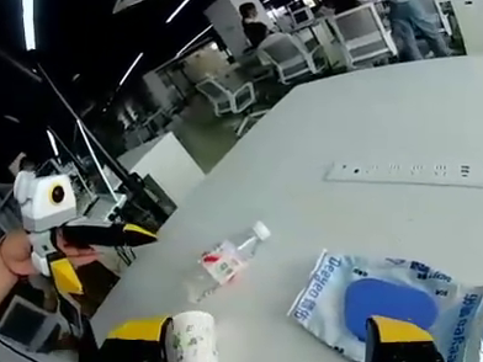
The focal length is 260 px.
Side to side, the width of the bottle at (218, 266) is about 5.8 cm.
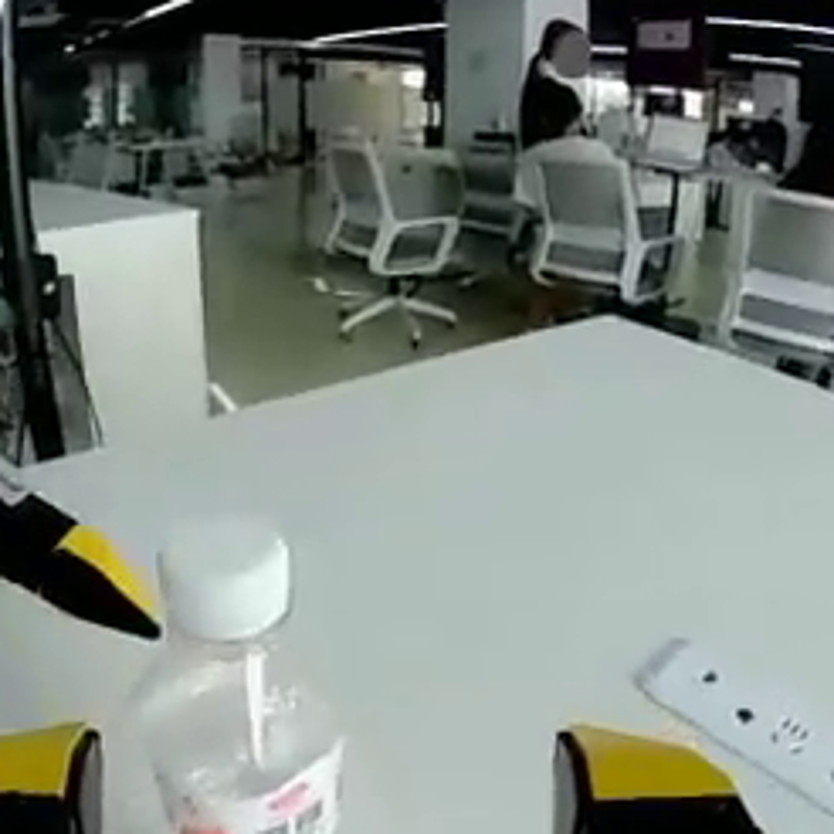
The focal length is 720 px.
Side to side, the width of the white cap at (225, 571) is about 3.0 cm.
